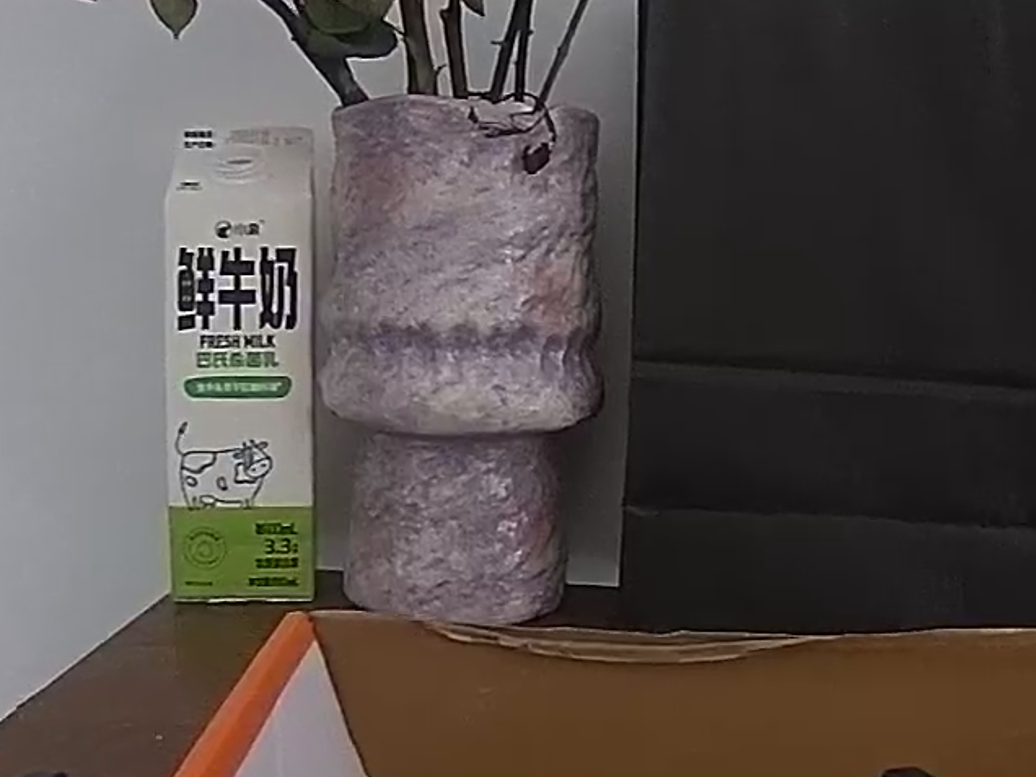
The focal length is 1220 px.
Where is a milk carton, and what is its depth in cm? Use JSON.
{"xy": [238, 365], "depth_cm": 57.3}
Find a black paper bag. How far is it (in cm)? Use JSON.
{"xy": [908, 300], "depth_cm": 50.8}
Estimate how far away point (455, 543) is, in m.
0.562
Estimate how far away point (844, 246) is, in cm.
51.0
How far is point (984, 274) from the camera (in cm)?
49.8
